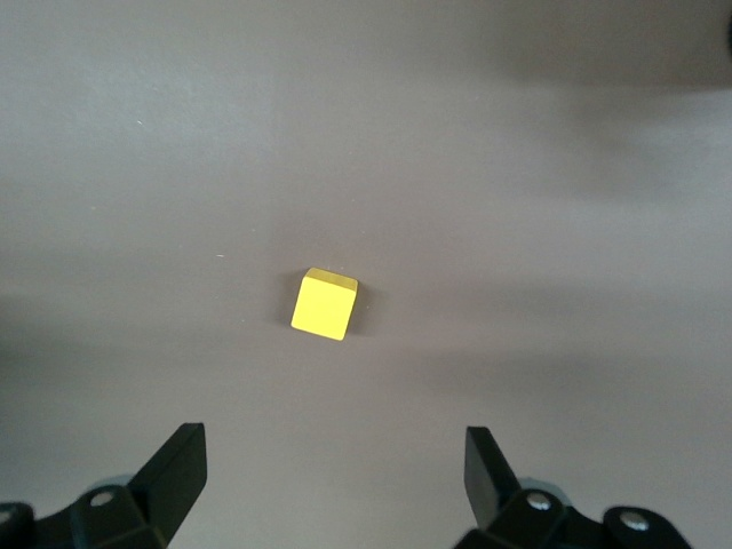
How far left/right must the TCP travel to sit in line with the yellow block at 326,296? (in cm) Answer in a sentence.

Laterally, the yellow block at 326,296 lies away from the gripper tips by 2.5 cm to the left.

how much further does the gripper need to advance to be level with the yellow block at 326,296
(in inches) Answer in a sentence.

Along where the gripper points, the separation between its tips and the yellow block at 326,296 is 9.3 in.

